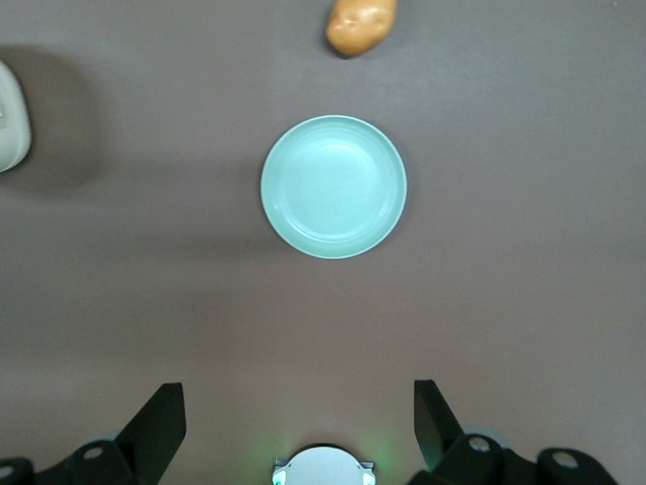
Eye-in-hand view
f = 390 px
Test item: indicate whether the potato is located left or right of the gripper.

Right.

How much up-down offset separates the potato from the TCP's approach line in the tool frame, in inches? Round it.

Up by 10 inches.

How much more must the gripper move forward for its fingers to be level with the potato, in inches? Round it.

13 inches.

